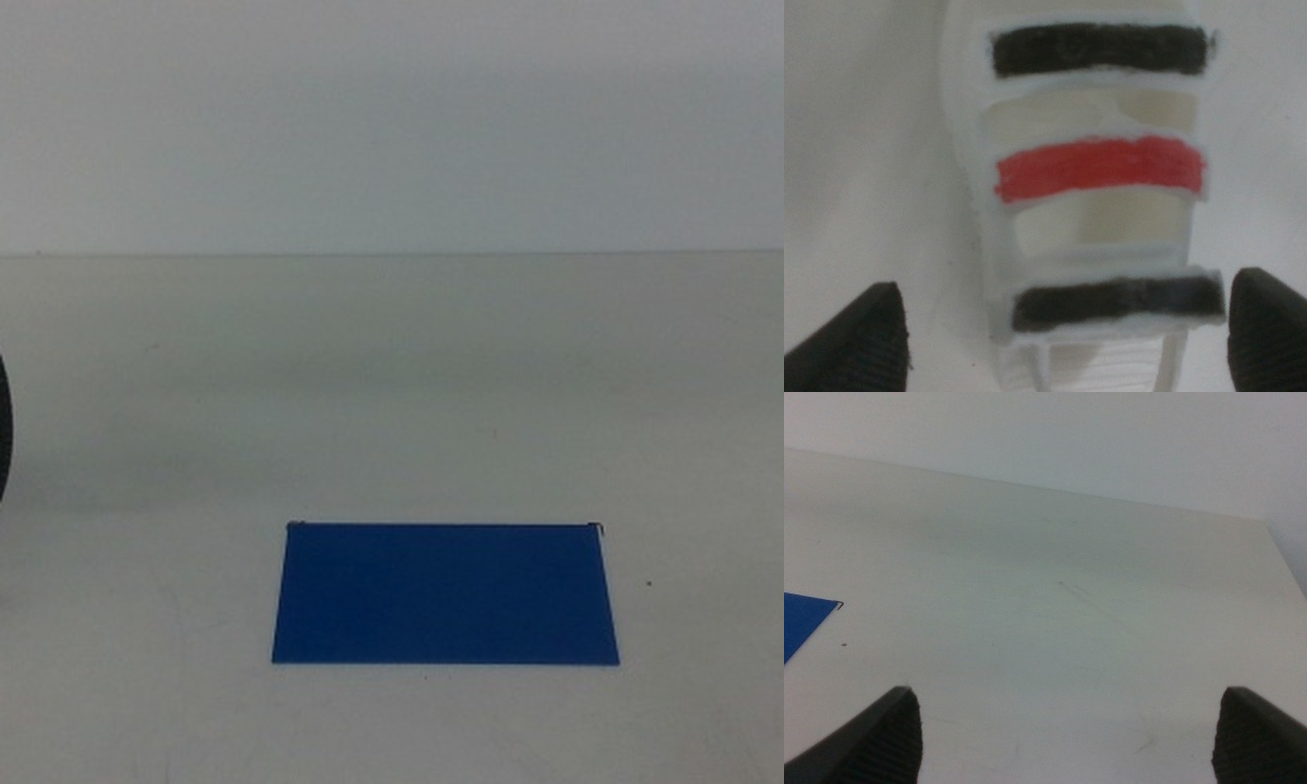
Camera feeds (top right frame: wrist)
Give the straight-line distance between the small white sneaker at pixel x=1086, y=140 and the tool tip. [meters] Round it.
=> 0.04 meters
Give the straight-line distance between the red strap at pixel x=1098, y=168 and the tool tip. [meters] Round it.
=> 0.03 meters
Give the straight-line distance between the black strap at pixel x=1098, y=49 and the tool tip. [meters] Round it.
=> 0.05 meters
